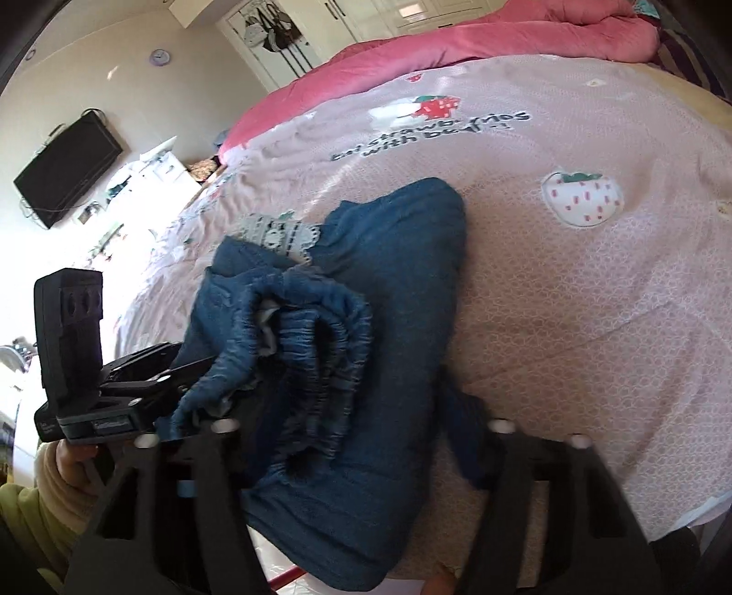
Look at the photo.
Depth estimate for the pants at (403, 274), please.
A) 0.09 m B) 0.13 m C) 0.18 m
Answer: B) 0.13 m
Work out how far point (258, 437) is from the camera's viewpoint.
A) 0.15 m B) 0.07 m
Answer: B) 0.07 m
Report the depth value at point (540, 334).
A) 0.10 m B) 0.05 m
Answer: A) 0.10 m
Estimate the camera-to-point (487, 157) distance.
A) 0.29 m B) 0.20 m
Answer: B) 0.20 m
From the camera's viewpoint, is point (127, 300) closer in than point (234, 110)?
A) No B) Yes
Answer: B) Yes
